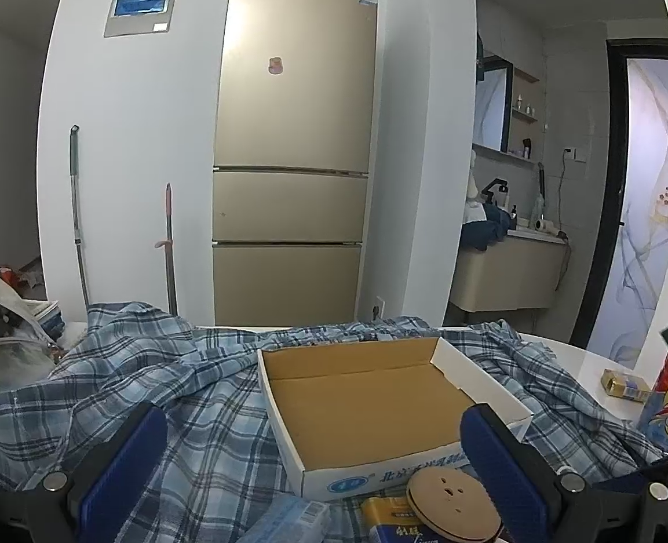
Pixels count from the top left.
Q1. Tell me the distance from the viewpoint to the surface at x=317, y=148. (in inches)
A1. 44.5

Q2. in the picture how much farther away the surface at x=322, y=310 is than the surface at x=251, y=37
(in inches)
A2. 13.8

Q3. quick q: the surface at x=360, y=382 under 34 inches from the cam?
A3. Yes.

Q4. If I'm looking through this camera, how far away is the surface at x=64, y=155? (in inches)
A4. 49.2

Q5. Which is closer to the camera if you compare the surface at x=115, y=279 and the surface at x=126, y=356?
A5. surface at x=126, y=356

